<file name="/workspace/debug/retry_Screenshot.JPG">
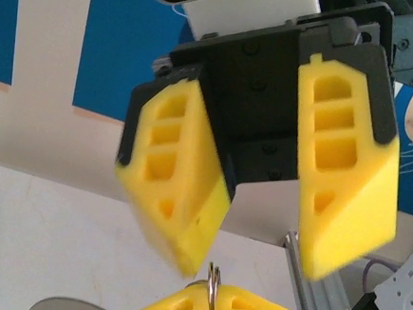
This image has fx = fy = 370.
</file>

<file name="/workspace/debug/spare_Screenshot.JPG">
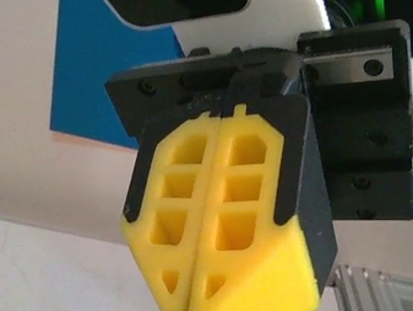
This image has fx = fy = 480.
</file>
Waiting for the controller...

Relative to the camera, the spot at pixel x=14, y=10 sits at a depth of 640mm.
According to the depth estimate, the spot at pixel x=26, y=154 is 735mm from the camera.
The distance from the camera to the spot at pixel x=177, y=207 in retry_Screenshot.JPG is 103mm.
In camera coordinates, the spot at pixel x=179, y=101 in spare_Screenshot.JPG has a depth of 166mm.
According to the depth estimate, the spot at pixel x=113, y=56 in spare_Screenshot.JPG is 660mm from the camera.
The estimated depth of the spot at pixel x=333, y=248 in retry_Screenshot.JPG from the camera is 89mm.
